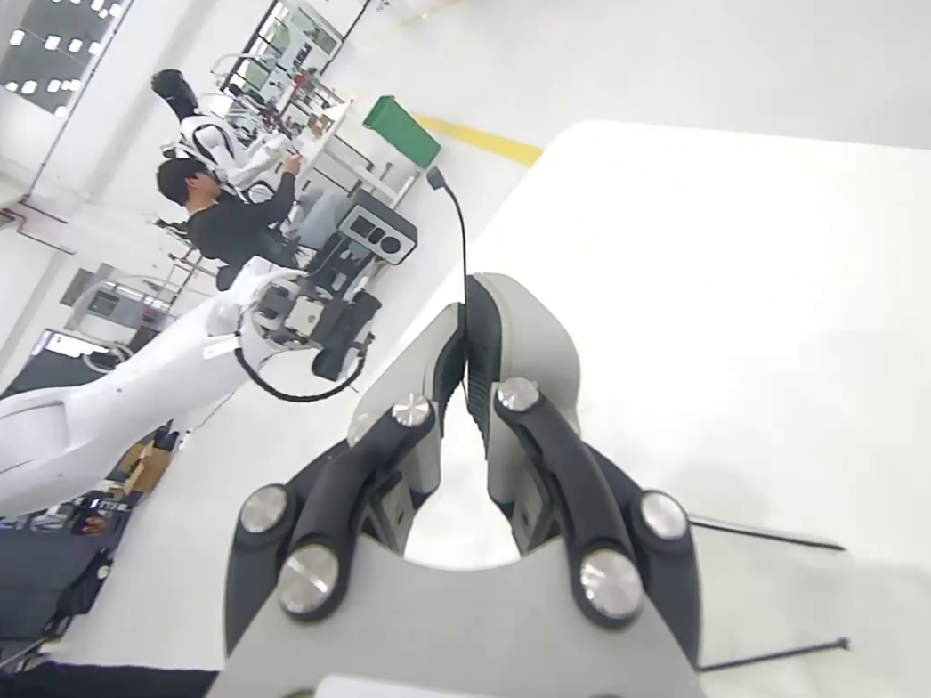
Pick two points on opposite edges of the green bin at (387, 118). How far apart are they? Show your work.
Physical span ~ 48.7 cm
Edges: (373, 107), (436, 155)
Span in pixels = sqrt((436 - 373)**2 + (155 - 107)**2) = 79 px
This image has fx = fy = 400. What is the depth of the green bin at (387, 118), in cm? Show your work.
Depth = focal length * physical span / span in pixels = 400 * 48.7 / 79 = 246.6 cm
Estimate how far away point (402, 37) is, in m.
4.79
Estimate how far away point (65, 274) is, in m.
5.14
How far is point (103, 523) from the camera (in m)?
3.29
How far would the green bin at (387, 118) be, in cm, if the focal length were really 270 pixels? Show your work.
Depth = focal length * physical span / span in pixels = 270 * 48.7 / 79 = 166.4 cm
